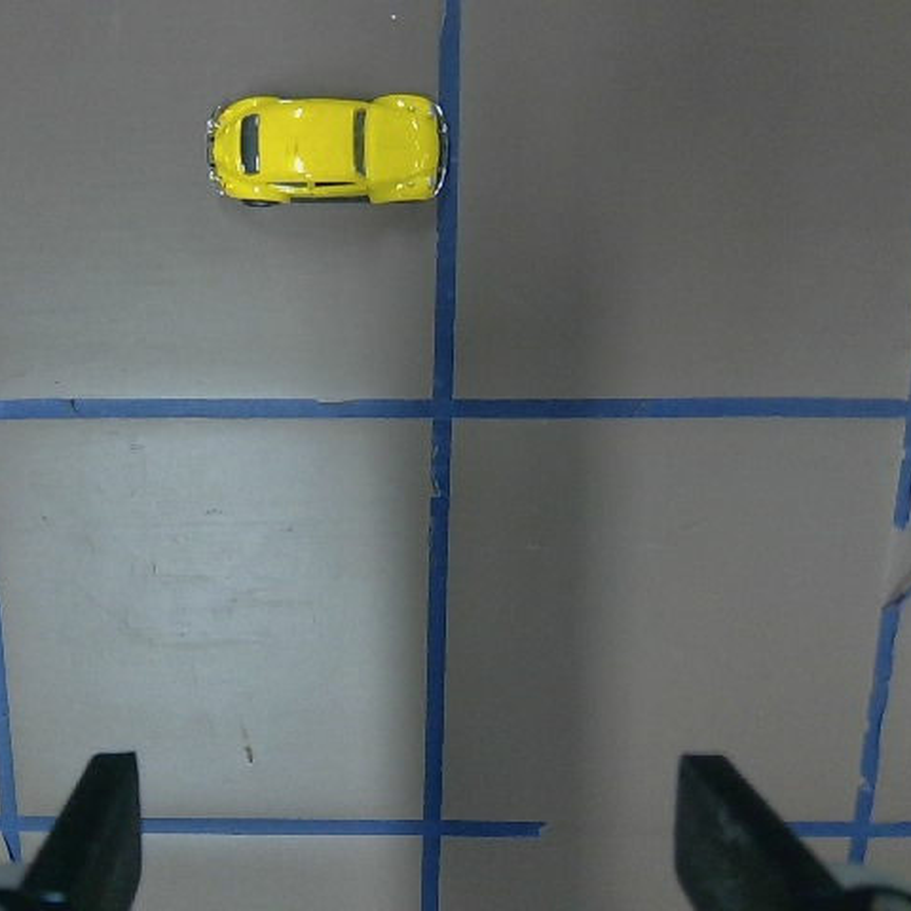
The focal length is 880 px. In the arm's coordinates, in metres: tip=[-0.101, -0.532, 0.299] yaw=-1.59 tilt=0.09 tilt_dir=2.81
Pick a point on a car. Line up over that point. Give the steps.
Car: pixel (276, 150)
Spot straight below the gripper: (372, 460)
Error right in the picture ≈ -0.046 m
Error up in the picture ≈ 0.150 m
Picture right, in the arm's axes = (cos(yaw), sin(yaw)) = (cos(-1.59), sin(-1.59)) = (-0.019, -1.000)
Picture up, in the arm's axes = (-sin(yaw), cos(yaw)) = (1.000, -0.019)
Move = error right × picture right + error up × picture up = -0.046 × (-0.019, -1.000) + 0.150 × (1.000, -0.019) = (0.151, 0.043) m
Goal = tip + move = (-0.101, -0.532) + (0.151, 0.043) = (0.050, -0.489) m
Distance to move = √(0.151² + 0.043²) = 0.157 m
Lined up already (within 0.02 m)? 0.157 ≥ 0.02, so no
